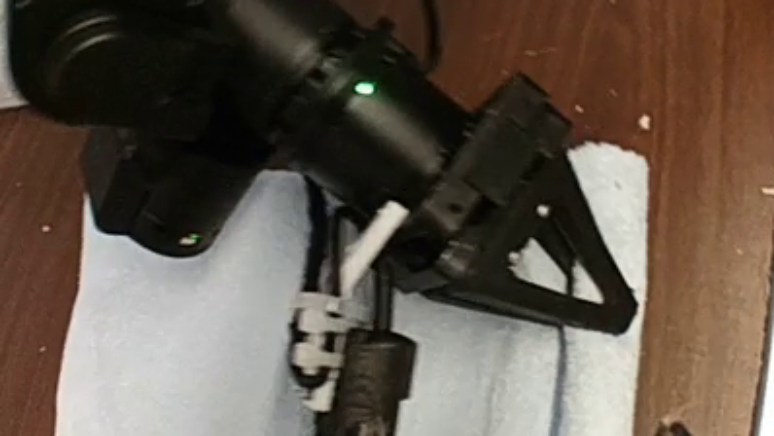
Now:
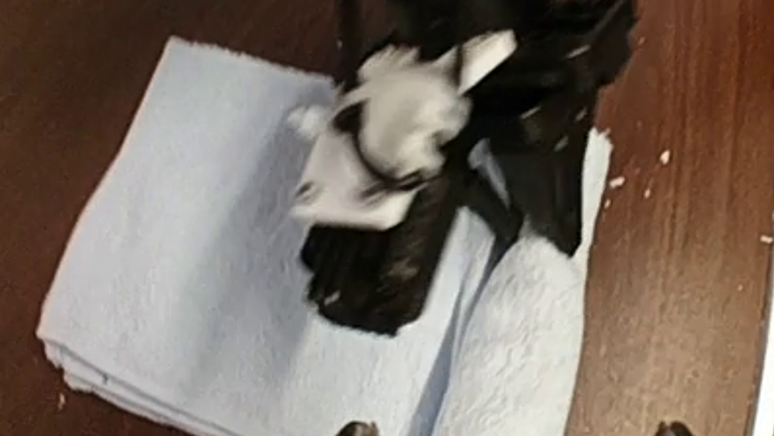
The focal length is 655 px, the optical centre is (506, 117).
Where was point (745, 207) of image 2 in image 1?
[741, 160]
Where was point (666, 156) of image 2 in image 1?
[645, 121]
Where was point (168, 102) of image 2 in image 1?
hidden
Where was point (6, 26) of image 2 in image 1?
[48, 138]
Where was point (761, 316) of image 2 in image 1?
[767, 281]
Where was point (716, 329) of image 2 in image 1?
[714, 302]
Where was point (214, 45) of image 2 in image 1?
hidden
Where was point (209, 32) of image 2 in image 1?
hidden
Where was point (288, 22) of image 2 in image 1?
hidden
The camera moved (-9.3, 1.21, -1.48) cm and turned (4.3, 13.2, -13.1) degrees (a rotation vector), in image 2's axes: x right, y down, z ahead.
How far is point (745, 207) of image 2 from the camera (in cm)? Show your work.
In image 1: (741, 160)
Lens distortion: too large to triangulate
Depth ≈ 32.5 cm
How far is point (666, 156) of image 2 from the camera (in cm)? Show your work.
In image 1: (645, 121)
Lens distortion: small
Without the rotation = (645, 121) rotated by (-4.3, -13.2, 13.1) degrees = (484, 183)
Parallax in x = 484 - 666 = -182 px
Pixels from centre = 484 - 506 = -22 px
Depth = (focal length · move right - pixels from centre · move ahead) / parallax = (655 · (-9.3) - (-22) · (-1.48)) / (-182) = (-6091.5 - 32.56) / (-182) = -6124.06 / (-182) = 33.6 cm
